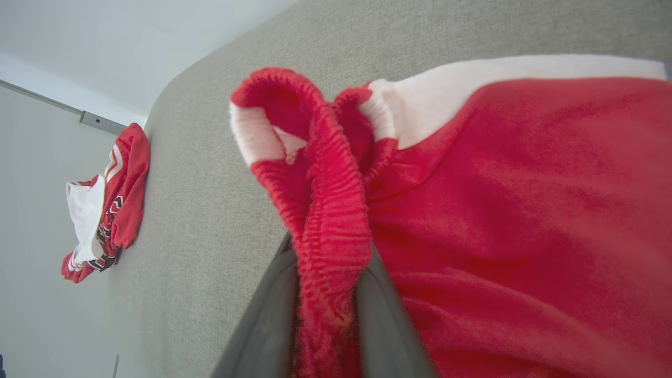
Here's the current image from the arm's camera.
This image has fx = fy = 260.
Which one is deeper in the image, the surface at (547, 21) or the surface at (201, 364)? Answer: surface at (201, 364)
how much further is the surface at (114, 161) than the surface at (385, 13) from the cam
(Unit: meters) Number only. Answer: 0.196
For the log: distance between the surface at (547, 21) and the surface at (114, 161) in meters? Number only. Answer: 0.504
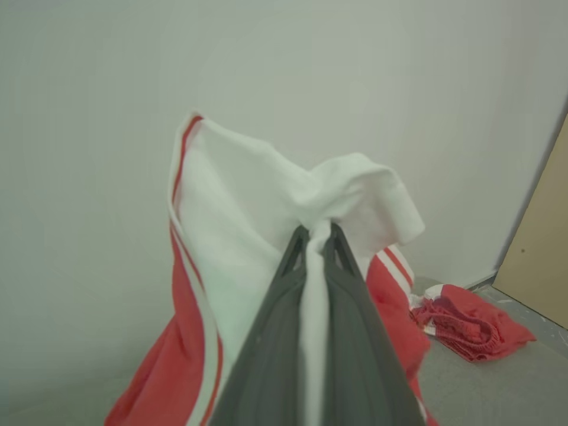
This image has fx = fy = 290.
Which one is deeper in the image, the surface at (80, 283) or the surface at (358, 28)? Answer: surface at (358, 28)
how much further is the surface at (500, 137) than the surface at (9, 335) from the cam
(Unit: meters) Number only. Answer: 0.397
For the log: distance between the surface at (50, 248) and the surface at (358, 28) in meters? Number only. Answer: 0.537
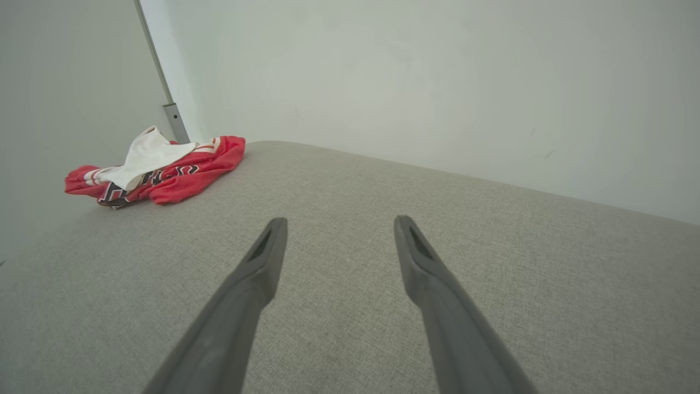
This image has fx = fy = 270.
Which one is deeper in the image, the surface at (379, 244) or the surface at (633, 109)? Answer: surface at (633, 109)
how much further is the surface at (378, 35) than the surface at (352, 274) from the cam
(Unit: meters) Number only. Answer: 0.315
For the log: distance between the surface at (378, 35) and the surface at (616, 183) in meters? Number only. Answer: 0.499
